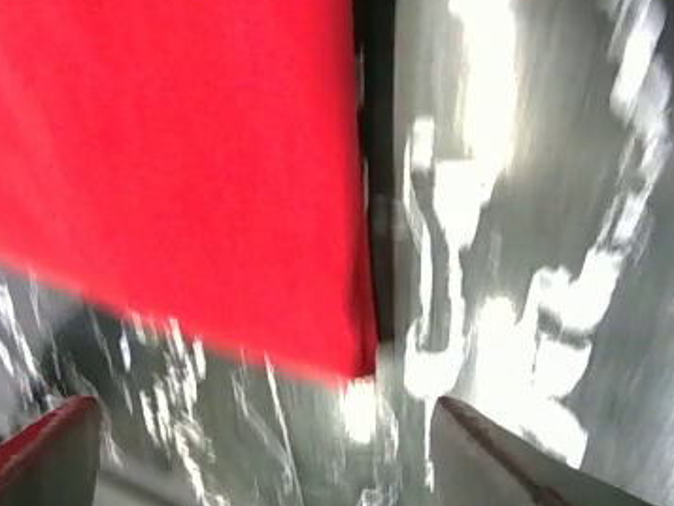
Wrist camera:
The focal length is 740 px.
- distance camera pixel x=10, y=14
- Approximately 0.24 m.
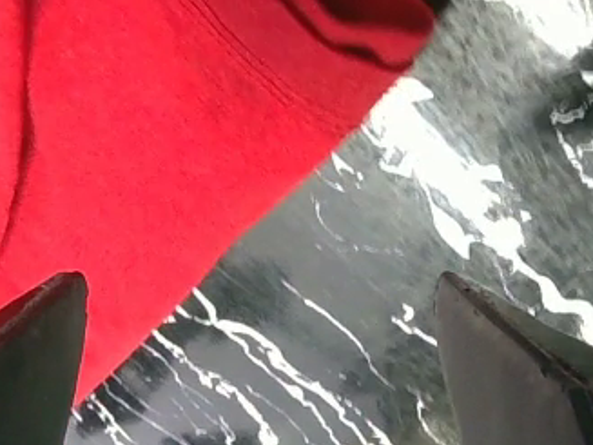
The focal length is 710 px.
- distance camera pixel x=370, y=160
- Approximately 0.18 m.
